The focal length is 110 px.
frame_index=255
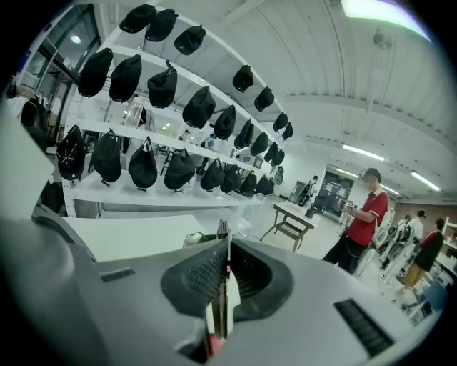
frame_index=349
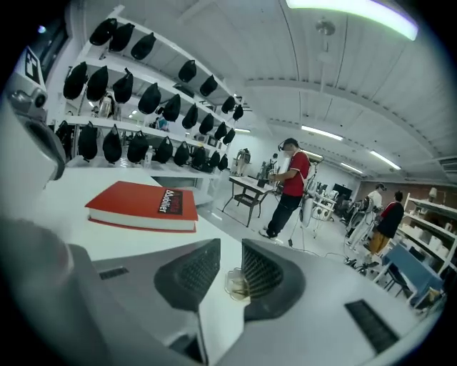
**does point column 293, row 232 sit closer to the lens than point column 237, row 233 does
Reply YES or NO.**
NO.

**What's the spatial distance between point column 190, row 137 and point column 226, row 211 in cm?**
337.4 centimetres.

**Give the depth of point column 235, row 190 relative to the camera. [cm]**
346.6 centimetres.

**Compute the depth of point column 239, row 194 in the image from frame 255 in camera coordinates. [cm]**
145.0 centimetres.

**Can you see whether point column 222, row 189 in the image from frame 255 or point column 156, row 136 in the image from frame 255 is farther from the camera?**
Point column 222, row 189 in the image from frame 255.

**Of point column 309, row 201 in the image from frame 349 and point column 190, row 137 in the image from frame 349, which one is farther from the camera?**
Point column 190, row 137 in the image from frame 349.

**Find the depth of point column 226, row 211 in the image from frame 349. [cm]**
200.7 centimetres.

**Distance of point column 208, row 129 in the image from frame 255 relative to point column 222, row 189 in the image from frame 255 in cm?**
471.7 centimetres.

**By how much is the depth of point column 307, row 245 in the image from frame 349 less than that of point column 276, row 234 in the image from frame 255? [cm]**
41.3 centimetres.

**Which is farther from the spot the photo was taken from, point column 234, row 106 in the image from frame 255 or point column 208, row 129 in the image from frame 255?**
Point column 208, row 129 in the image from frame 255.

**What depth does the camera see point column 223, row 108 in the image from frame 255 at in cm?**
81.1 centimetres.

